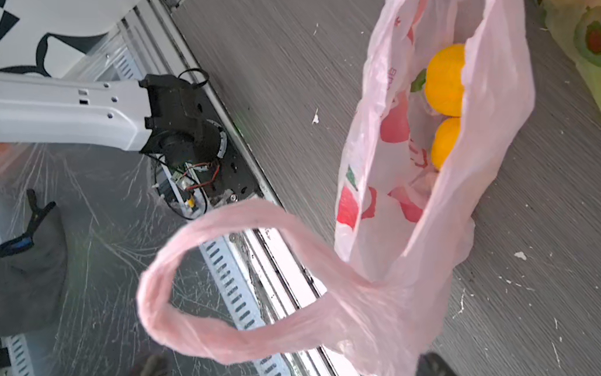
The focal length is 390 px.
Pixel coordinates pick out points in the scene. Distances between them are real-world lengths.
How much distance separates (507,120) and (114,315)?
1.884ft

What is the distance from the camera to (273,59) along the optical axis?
56.5 centimetres

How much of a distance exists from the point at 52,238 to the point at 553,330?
2.272 feet

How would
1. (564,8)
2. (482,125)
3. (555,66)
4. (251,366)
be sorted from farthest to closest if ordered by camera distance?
(251,366) > (555,66) > (564,8) > (482,125)

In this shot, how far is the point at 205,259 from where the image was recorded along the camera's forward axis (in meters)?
0.554

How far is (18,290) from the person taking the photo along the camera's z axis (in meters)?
0.637

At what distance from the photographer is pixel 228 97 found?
0.585 metres

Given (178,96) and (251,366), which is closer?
(178,96)

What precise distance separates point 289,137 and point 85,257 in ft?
1.224

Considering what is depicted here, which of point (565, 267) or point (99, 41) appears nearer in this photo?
point (565, 267)

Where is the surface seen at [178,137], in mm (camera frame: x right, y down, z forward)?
(-143, -56, 455)

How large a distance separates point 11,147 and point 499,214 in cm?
82.5

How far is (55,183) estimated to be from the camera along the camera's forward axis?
679mm

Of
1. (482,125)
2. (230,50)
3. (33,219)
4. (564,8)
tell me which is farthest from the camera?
(33,219)

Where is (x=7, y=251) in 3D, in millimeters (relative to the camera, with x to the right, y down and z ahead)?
(-470, 91, 644)

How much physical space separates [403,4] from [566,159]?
29.1 centimetres

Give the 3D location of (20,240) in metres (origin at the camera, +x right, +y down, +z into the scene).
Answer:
(-0.449, 0.075, 0.640)

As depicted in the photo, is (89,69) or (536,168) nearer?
(536,168)

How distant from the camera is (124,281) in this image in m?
0.595

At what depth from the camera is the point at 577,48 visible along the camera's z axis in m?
0.401

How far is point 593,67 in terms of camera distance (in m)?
0.390

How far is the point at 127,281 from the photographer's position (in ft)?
1.946

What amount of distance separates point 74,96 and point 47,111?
28mm
